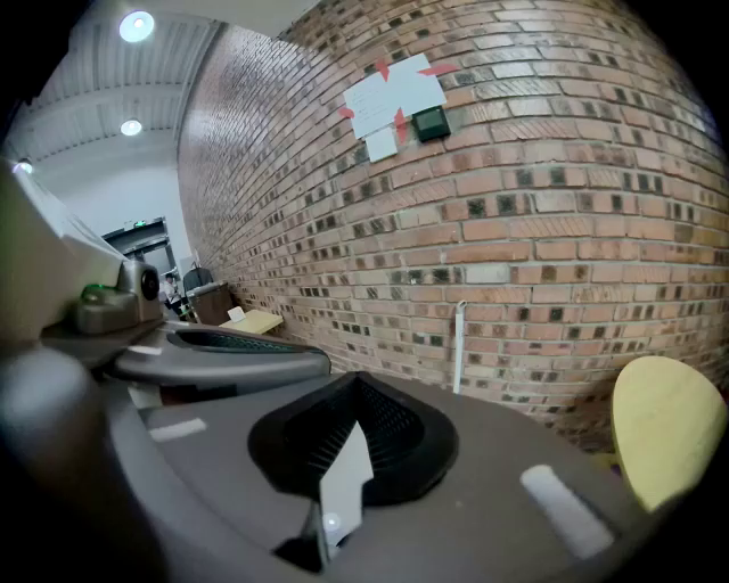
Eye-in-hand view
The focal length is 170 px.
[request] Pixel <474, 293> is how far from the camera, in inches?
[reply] 17.9 inches
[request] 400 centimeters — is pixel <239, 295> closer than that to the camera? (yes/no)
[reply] yes
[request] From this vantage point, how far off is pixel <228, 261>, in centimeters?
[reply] 156.1 centimeters
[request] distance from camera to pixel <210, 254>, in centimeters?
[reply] 204.4 centimeters
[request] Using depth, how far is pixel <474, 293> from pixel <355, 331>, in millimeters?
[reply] 529 millimeters
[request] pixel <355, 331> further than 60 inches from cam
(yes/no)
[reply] no
